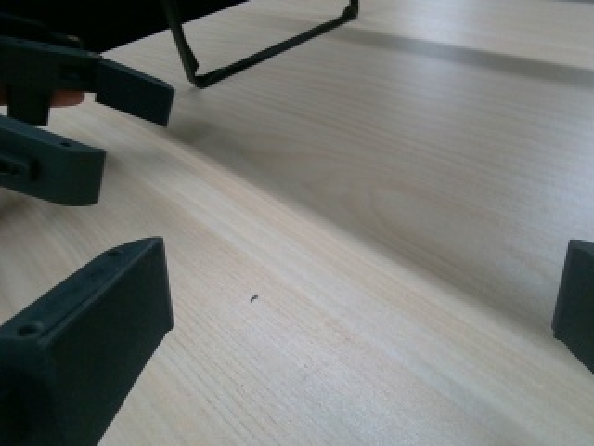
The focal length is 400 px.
> Tell me if the point at [325, 352] is nearer to the camera than 9 centimetres.
Nope.
> In terms of distance to the camera, which is greater: the point at [528, 301] or the point at [325, 236]?
From the camera's viewpoint, the farther of the point at [528, 301] and the point at [325, 236] is the point at [325, 236].
> The point at [103, 342] and the point at [466, 229]: which one is nearer to the camera?
Of the point at [103, 342] and the point at [466, 229], the camera is closer to the point at [103, 342].
> How much more depth does the point at [433, 220] have than the point at [251, 357]?
In this image, the point at [433, 220] is behind the point at [251, 357] by roughly 3.8 centimetres.
> Between the point at [466, 229] and the point at [325, 352], what's the distance?
The distance separating the point at [466, 229] and the point at [325, 352] is roughly 8.9 centimetres.
> Between the point at [251, 357] and the point at [103, 342], how far is it?
The point at [103, 342] and the point at [251, 357] are 9.2 centimetres apart.
> Next, the distance between the point at [433, 220] and the point at [528, 301].
Measured in 3D, the distance from the point at [433, 220] to the point at [528, 301] is 5.7 centimetres.
